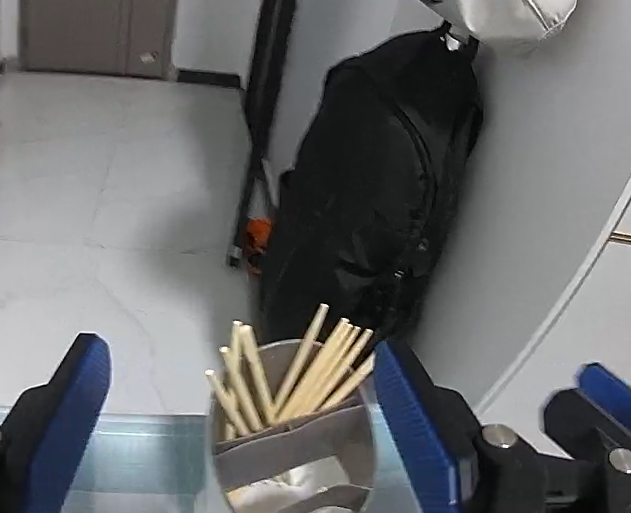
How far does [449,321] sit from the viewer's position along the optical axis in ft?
1.741

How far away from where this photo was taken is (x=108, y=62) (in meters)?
2.093

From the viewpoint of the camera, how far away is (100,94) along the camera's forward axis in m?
1.918

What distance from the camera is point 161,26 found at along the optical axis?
204.5 cm

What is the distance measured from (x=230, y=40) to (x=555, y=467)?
2.432 metres

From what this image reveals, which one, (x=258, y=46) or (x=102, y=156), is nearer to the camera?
(x=102, y=156)

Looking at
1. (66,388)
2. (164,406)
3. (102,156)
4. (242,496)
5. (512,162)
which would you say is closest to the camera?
(66,388)

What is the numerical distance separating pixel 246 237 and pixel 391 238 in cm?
78.3

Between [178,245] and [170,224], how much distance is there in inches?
3.79

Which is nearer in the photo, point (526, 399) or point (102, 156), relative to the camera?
point (526, 399)

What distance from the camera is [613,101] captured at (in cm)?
30.5

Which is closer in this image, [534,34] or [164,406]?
[534,34]

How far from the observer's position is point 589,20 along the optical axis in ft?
1.036

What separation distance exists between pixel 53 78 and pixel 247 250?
1.645m

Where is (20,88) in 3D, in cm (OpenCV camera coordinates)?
(-138.9, -80.0, 179.1)

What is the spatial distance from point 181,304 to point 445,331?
70.7cm

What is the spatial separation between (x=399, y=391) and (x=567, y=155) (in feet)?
1.140

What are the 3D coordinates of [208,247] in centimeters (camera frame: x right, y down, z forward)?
(-29.3, -2.3, 125.3)

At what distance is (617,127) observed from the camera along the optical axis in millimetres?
305

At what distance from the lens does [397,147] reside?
432 millimetres

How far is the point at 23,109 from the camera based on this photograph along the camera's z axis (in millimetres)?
1644

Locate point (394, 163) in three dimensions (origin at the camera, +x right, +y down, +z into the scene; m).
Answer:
(0.076, -0.086, 0.434)

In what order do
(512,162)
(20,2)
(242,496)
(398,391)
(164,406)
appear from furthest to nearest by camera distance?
(20,2) → (164,406) → (512,162) → (242,496) → (398,391)
